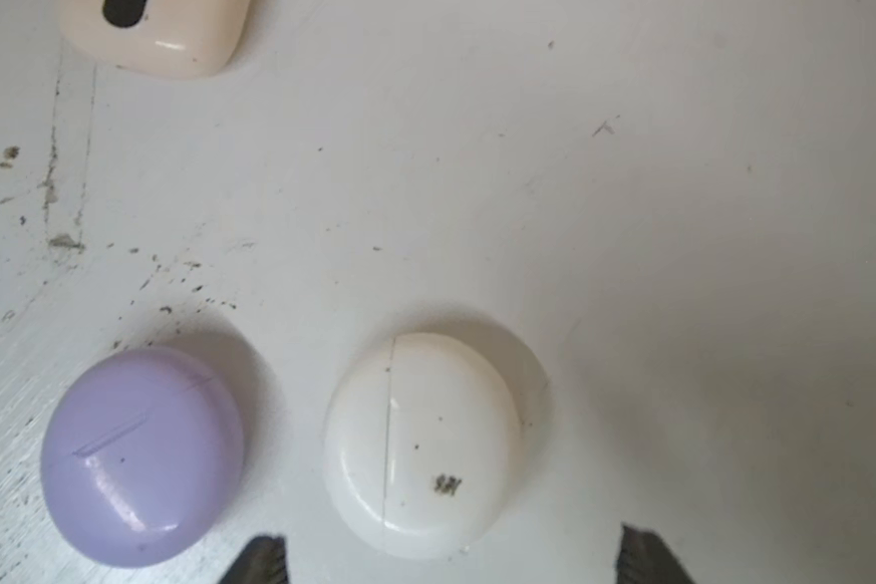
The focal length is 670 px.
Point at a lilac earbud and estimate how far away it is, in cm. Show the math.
Pixel: (142, 429)
Opposite edges: (41, 476), (242, 439)
Size in the image = sqrt((242 - 41)^2 + (476 - 439)^2) = 204 px
Real size ≈ 4.8 cm
Depth = focal length * real size / size in the image = 670 * 4.8 / 204 = 15.8 cm
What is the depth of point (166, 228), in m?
0.196
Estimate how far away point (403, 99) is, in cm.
20.0
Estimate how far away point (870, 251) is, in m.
0.182
